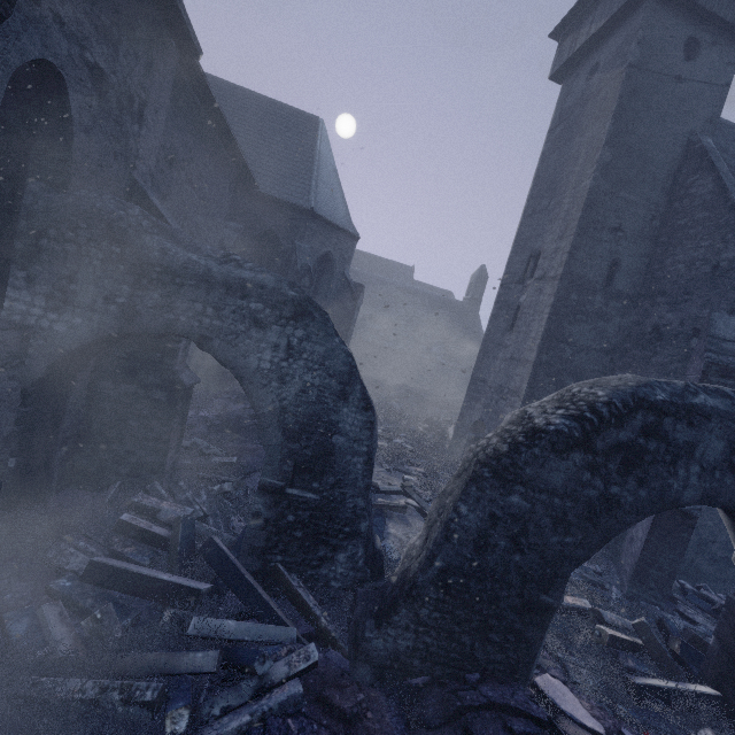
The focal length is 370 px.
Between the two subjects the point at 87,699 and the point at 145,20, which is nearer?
the point at 87,699

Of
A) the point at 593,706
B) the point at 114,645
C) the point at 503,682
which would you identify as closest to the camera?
the point at 114,645

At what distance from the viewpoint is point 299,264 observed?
13609 millimetres

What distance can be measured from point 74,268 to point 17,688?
12.9 feet

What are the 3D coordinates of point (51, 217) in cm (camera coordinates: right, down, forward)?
(-358, -170, 416)

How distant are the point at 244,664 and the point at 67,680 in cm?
138

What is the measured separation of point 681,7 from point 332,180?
11.6 metres

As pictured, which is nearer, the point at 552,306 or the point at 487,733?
the point at 487,733

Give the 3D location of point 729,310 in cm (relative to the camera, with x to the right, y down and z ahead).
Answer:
(771, -121, 782)

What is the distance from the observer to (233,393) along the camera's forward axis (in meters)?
11.8

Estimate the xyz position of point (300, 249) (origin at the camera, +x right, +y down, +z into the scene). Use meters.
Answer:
(-2.58, -4.51, 14.09)

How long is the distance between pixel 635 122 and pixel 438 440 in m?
11.4

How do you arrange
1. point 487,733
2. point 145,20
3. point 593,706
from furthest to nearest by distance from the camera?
point 145,20 → point 593,706 → point 487,733

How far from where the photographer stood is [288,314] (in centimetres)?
443

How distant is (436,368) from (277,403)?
89.1 ft

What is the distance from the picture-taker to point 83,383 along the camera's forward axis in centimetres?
557

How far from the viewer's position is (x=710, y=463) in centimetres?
371

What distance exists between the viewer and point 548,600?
3.80 metres

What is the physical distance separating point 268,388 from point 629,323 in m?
10.4

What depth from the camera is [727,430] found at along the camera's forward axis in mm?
3682

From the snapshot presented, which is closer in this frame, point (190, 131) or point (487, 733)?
point (487, 733)

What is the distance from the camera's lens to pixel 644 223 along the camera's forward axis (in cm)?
992

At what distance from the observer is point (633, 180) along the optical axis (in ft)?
31.9
